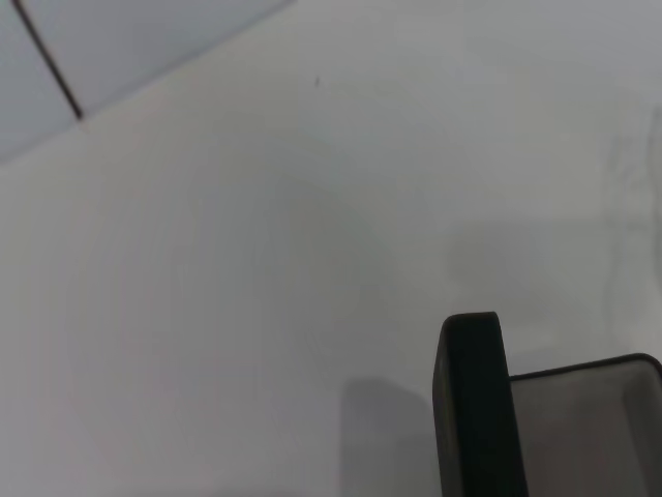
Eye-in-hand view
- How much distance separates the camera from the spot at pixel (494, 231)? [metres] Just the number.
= 0.324
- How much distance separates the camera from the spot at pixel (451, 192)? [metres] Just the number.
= 0.339
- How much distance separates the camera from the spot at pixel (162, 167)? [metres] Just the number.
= 0.365
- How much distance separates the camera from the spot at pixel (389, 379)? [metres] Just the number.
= 0.290
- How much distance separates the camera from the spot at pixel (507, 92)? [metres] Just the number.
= 0.369
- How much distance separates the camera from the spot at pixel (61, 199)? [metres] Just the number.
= 0.359
